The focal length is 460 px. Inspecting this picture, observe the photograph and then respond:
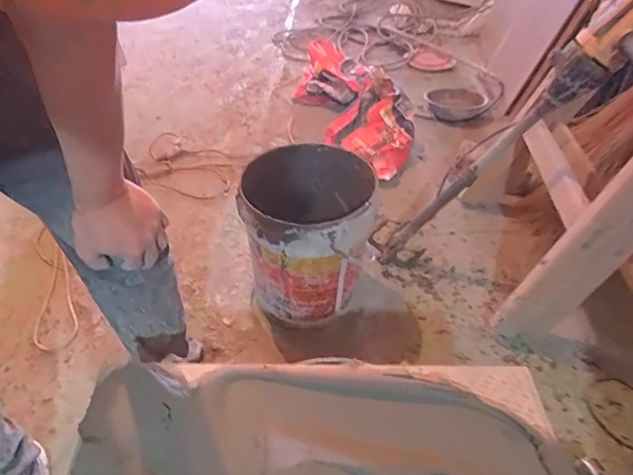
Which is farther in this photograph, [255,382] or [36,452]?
[36,452]

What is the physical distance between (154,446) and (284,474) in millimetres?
162

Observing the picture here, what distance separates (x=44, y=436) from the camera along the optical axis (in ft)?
2.89

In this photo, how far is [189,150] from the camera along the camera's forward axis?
163.0 centimetres

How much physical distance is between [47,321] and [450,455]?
995 mm

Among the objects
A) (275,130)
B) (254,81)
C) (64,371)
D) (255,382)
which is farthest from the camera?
(254,81)

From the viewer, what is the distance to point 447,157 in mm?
1542

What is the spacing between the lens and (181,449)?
1.746 ft

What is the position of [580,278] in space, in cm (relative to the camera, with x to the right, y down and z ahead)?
(56.2, 9.0, 103.7)

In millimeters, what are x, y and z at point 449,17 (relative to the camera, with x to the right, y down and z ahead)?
(591, -993, 2191)

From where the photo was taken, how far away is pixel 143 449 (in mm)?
532

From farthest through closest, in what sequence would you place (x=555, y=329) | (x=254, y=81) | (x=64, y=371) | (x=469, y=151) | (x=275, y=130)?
(x=254, y=81) > (x=275, y=130) > (x=469, y=151) > (x=555, y=329) > (x=64, y=371)

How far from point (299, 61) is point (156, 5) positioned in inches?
74.62

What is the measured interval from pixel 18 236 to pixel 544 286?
4.590 ft

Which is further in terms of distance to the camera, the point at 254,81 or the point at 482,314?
the point at 254,81

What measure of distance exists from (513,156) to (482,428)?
3.090 feet

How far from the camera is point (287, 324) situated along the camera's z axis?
1104 millimetres

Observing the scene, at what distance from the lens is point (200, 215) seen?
140.4cm

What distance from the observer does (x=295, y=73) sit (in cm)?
203.9

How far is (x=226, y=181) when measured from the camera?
1.50 metres

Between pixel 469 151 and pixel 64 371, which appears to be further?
pixel 469 151

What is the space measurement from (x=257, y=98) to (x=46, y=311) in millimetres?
1161

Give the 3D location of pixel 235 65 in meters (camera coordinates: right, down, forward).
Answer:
(-0.370, -0.777, 2.093)
